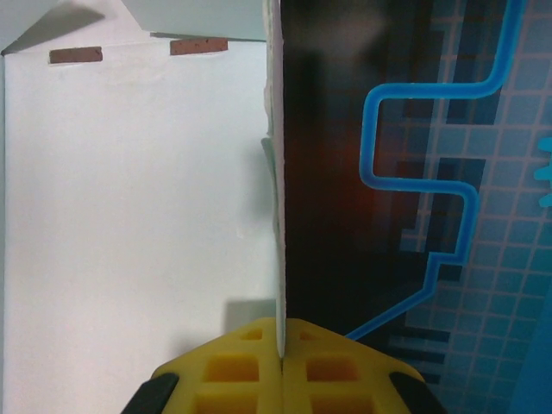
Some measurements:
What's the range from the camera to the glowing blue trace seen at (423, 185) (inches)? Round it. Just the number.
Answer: 17
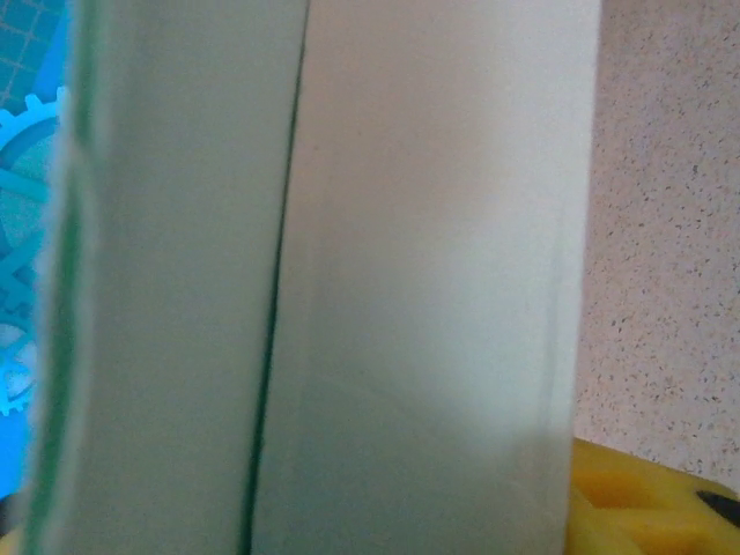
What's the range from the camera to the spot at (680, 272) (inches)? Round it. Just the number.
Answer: 10
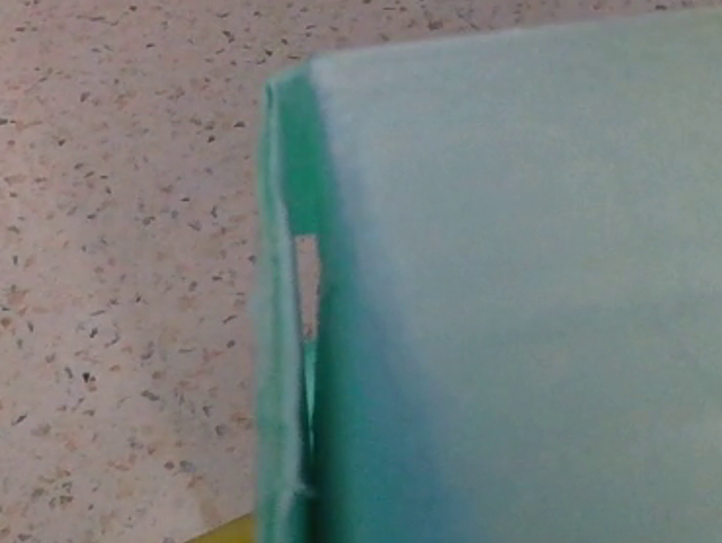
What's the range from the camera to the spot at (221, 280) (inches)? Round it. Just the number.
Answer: 7
